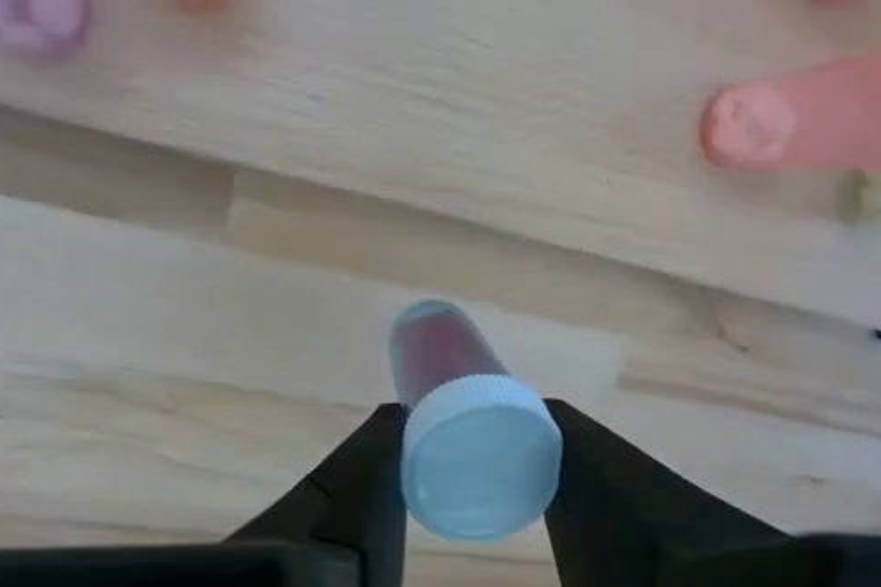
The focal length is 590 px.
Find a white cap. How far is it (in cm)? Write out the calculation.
Location: (481, 433)
Opposite edges: (481, 375), (481, 539)
Size in pixels = 539 − 375 = 164 px
Real size ≈ 2.4 cm
Depth = focal length × real size / size in pixels = 590 × 2.4 / 164 = 8.6 cm
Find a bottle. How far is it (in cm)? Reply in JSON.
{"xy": [878, 110], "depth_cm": 11.0}
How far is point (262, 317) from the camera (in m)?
0.19
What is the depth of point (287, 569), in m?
0.04
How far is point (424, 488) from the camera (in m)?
0.08
